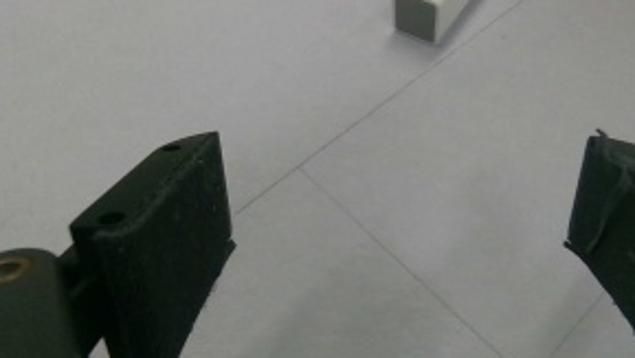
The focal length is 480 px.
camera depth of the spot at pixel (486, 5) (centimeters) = 19
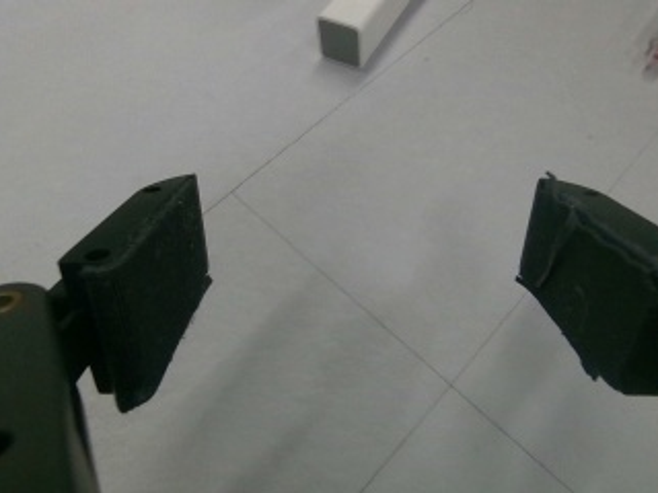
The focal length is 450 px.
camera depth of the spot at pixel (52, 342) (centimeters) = 6
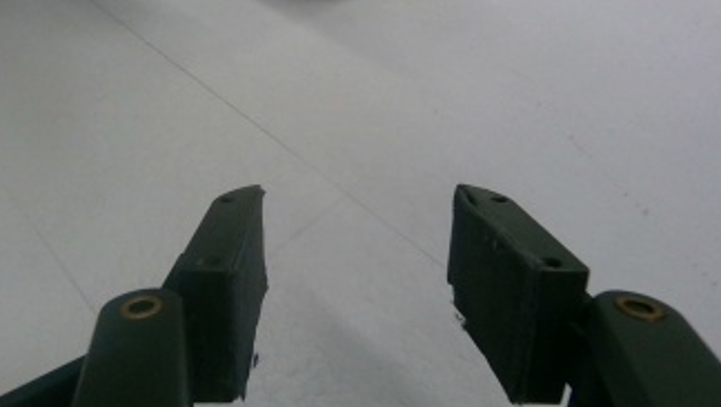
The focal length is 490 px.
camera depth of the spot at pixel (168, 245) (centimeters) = 16
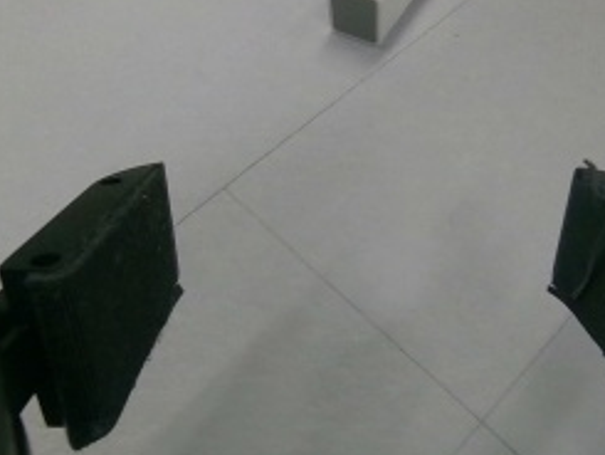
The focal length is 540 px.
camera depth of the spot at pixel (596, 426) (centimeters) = 11
